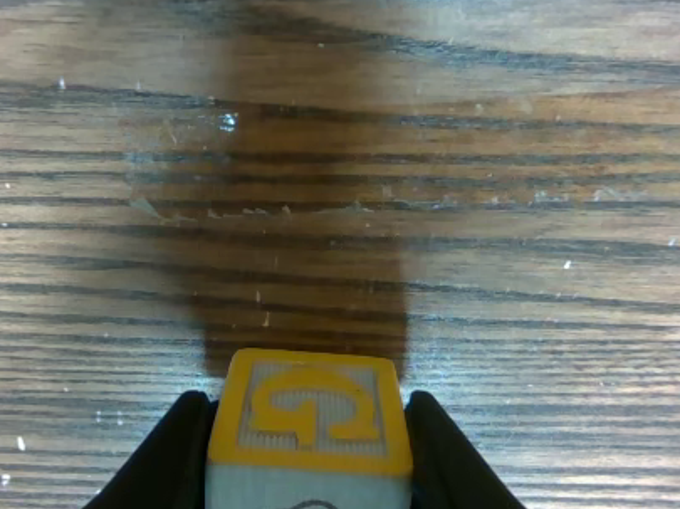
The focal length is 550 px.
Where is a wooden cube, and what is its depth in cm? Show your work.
Location: (309, 456)
Edge pixels: (210, 440), (407, 440)
Size in the image = 407 − 210 = 197 px
Real size ≈ 2.9 cm
Distance = focal length × real size / size in the image = 550 × 2.9 / 197 = 8.1 cm
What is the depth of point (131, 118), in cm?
8.9
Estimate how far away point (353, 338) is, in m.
0.102
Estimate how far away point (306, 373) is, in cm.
9.2
